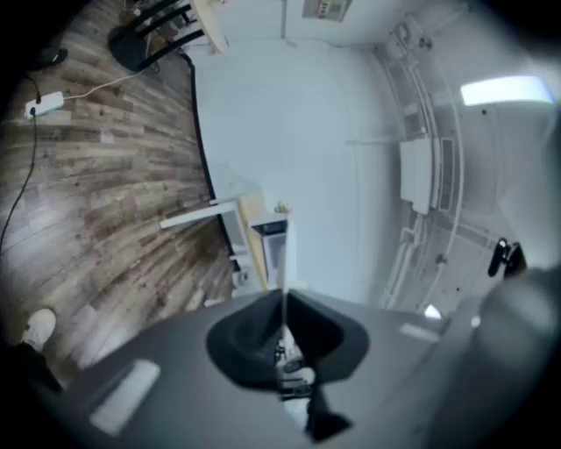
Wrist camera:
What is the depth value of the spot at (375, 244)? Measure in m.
Close to 2.158 m.
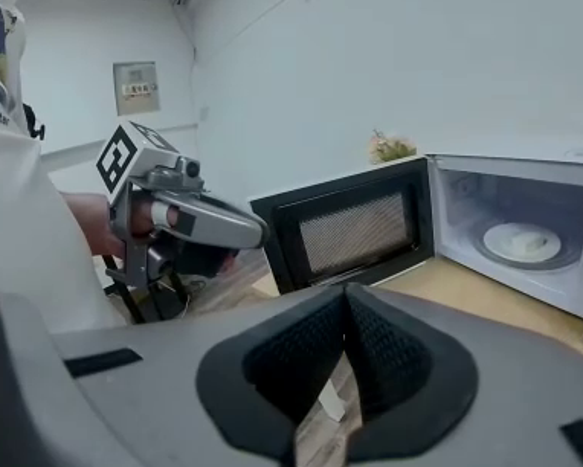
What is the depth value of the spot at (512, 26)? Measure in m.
Close to 0.419 m.
